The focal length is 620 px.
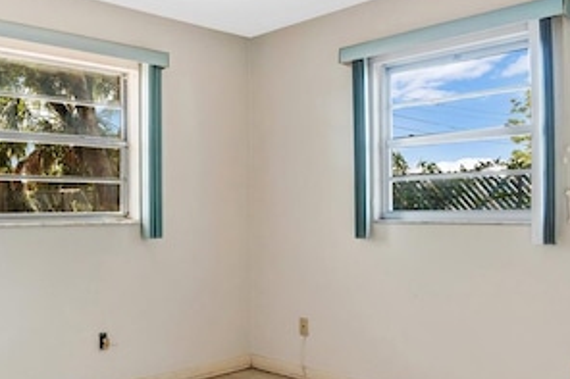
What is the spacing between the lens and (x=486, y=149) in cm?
354

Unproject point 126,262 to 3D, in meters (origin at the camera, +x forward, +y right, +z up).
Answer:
(3.66, -0.98, -0.45)

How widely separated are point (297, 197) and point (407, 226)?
794 millimetres

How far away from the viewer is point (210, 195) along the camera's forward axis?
13.9 ft

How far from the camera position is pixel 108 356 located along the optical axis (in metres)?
3.53

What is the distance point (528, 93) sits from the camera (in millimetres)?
3412

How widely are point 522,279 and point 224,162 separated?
6.53 feet

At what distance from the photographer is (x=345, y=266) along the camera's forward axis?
397cm

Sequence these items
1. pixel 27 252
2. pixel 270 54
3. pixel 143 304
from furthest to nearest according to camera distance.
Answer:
pixel 270 54, pixel 143 304, pixel 27 252

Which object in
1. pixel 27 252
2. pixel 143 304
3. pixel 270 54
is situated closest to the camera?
pixel 27 252

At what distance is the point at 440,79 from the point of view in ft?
12.3

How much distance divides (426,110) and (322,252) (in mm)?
1059

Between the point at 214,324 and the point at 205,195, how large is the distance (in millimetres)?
898

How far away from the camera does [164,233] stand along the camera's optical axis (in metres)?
3.90

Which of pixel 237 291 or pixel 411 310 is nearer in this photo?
pixel 411 310

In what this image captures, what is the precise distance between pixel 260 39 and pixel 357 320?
6.75 ft

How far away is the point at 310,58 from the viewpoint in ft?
13.7

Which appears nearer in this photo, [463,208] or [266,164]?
[463,208]

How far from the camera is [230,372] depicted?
14.0 feet

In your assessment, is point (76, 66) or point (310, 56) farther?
point (310, 56)

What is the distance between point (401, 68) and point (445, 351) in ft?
5.40

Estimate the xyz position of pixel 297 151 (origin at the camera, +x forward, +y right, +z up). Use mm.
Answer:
(4231, 60, 252)

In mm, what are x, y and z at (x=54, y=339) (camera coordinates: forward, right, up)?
(3258, -1293, -847)
